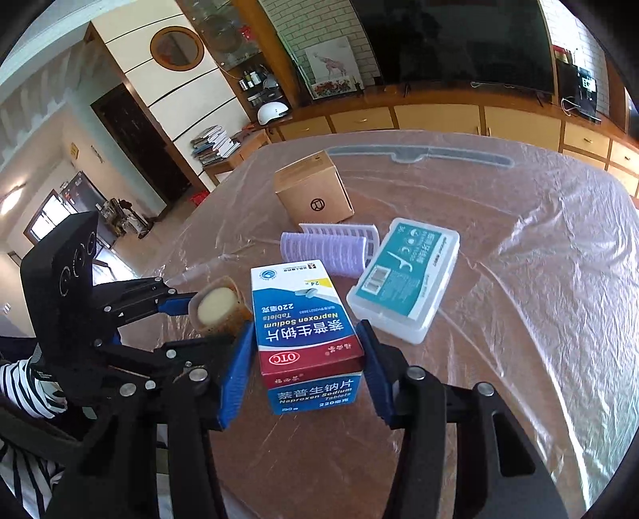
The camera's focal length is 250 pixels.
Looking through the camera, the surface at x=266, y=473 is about 117 millimetres away.
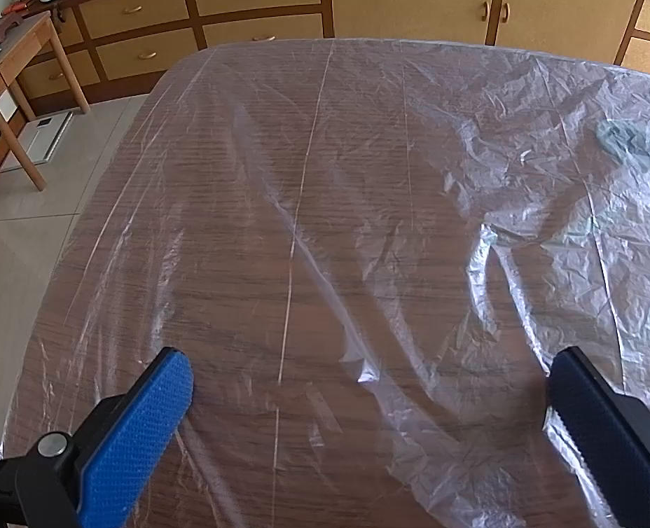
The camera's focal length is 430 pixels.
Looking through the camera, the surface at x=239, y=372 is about 114 millimetres away.
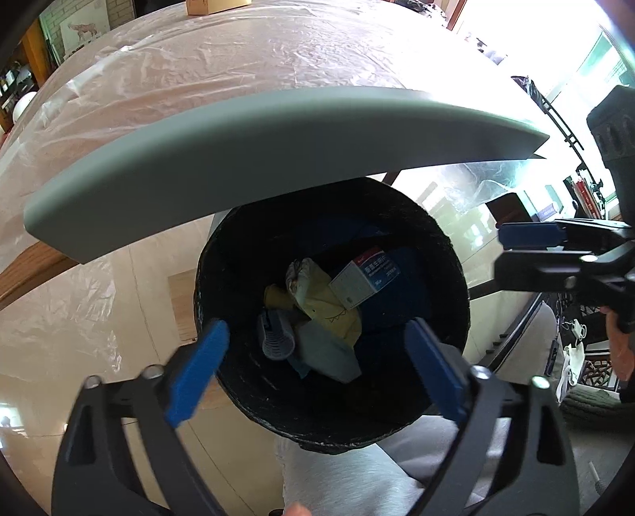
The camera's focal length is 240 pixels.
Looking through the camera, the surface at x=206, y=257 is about 178 millimetres away.
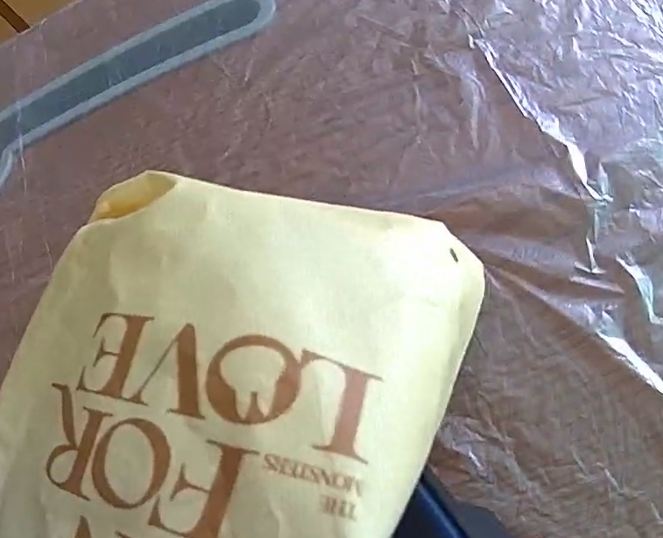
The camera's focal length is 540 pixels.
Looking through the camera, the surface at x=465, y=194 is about 130 millimetres away.
